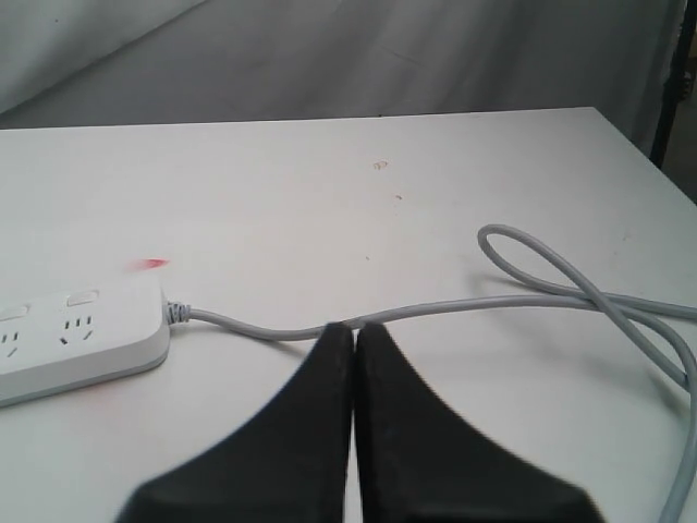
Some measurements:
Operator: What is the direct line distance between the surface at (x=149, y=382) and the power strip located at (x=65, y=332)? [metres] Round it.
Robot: 0.06m
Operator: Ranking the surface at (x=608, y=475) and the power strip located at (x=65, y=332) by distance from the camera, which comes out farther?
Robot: the power strip located at (x=65, y=332)
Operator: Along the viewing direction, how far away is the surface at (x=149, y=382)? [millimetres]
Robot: 341mm
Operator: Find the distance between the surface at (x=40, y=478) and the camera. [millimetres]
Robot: 291mm
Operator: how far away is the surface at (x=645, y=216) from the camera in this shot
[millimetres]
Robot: 477mm
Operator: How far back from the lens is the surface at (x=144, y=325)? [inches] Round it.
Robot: 13in
